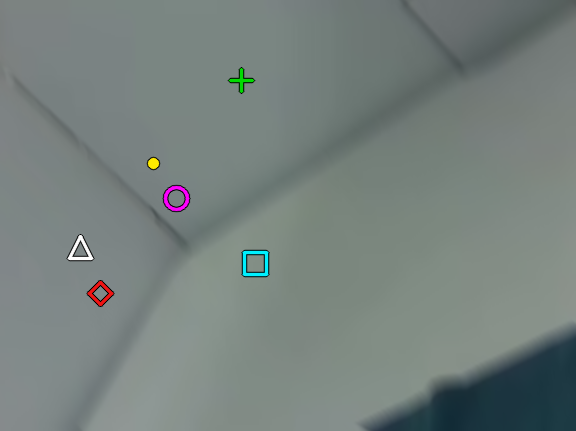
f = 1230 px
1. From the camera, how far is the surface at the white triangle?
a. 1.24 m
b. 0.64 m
a. 1.24 m
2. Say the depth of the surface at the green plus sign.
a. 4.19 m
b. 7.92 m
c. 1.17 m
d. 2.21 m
c. 1.17 m
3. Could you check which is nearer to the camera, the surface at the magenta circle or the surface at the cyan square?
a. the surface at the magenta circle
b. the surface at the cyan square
b. the surface at the cyan square
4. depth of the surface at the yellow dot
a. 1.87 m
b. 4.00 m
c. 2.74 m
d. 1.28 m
d. 1.28 m
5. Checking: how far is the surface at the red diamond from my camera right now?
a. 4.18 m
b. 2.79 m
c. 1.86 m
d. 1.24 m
d. 1.24 m
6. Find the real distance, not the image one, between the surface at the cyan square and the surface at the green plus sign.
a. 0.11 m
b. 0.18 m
b. 0.18 m
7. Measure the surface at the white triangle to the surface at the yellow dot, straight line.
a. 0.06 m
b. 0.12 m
b. 0.12 m
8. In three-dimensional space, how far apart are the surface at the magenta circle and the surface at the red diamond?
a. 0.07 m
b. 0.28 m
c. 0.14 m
c. 0.14 m
